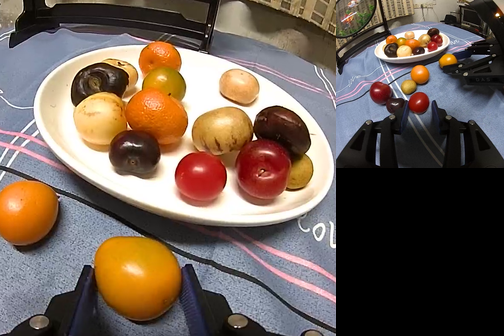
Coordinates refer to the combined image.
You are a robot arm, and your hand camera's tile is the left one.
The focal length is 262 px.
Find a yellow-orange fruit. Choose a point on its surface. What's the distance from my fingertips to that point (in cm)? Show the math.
Where the fingertips would meet: pixel (141, 278), depth ≈ 12.9 cm
Yellow-orange fruit: pixel (137, 277), depth ≈ 10.3 cm
Forward = object depth - fingertip depth = 10.3 - 12.9 = -2.6 cm
Right of the fingertips ≈ -0.2 cm
Down from the fingertips ≈ -0.7 cm
Straight-line distance = sqrt(forward^2 + right^2 + down^2) = sqrt((-2.6)^2 + (-0.2)^2 + (-0.7)^2) = 2.7 cm
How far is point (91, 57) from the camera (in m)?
0.236
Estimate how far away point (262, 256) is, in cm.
14.2
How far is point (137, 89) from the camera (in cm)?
24.1
